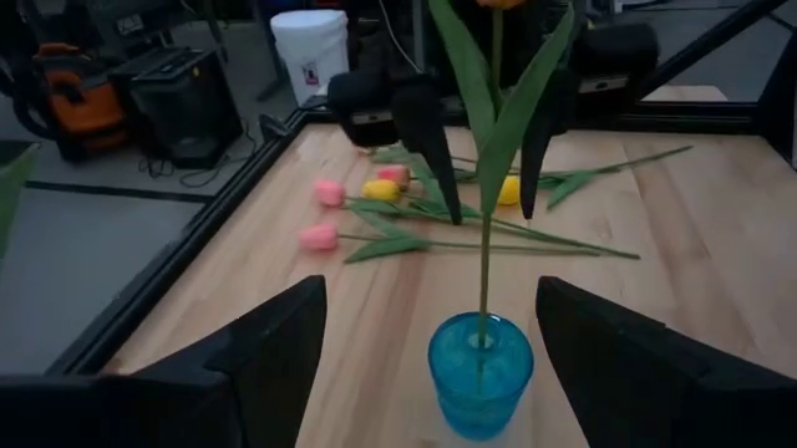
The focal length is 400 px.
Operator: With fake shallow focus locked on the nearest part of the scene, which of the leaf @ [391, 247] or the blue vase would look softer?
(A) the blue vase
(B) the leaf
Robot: B
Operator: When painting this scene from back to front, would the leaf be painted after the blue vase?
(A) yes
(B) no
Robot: B
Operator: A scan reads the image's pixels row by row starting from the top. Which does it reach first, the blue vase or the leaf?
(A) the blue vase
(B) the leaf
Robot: B
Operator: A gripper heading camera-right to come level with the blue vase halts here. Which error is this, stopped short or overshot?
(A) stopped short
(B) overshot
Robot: A
